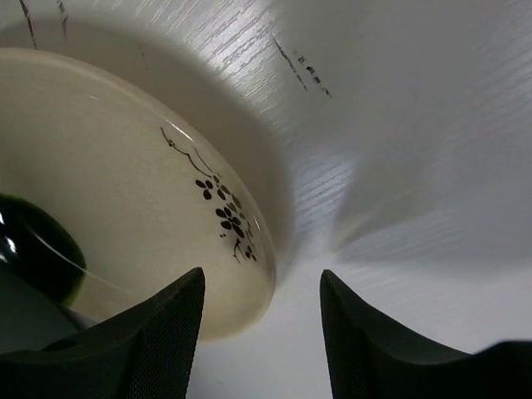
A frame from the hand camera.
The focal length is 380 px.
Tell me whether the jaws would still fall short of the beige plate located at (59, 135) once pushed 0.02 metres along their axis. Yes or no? Yes
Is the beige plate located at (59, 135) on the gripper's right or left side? Left
